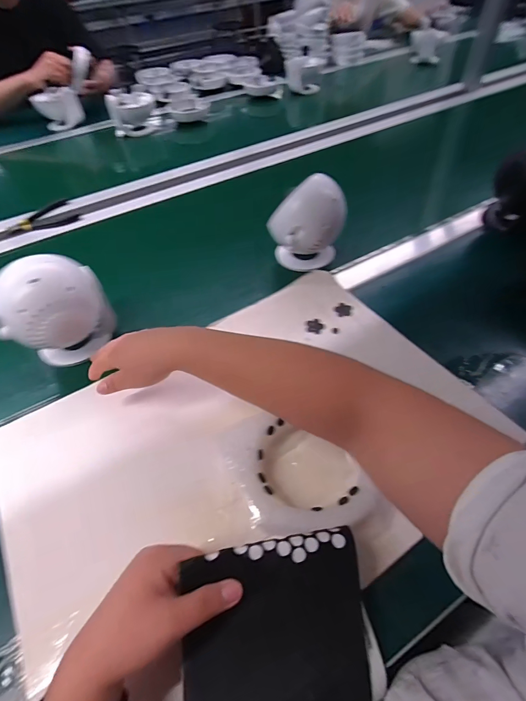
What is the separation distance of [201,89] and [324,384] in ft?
4.256

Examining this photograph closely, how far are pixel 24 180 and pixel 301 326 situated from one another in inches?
48.95

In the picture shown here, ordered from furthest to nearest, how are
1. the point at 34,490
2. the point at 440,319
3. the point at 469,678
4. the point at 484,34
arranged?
the point at 484,34 > the point at 440,319 > the point at 34,490 > the point at 469,678

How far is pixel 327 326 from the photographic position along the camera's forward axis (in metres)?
0.496

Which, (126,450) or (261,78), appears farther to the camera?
(261,78)

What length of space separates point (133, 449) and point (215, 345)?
0.155m

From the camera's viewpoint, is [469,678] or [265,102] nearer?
[469,678]

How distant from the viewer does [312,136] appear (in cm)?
94.8

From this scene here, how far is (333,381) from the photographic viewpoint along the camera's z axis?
30.3cm

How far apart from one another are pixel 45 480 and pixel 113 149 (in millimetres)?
1084

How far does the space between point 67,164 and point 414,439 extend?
135.0 centimetres

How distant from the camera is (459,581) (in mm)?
216

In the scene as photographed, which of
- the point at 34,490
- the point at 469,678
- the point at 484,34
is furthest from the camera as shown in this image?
the point at 484,34

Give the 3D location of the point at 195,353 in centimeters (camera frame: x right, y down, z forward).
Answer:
(-7.0, 0.3, 36.7)

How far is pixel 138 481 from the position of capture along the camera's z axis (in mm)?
372

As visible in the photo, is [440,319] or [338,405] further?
[440,319]

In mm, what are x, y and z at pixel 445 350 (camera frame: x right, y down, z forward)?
(237, 0, 461)

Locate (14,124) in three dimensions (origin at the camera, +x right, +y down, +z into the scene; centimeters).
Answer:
(-76.9, -69.8, 109.9)

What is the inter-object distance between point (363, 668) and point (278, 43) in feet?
6.107

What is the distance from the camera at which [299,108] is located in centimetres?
123.7

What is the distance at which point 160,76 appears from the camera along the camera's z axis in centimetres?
128.4

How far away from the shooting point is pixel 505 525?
187 millimetres

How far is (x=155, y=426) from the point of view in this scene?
41.1 cm
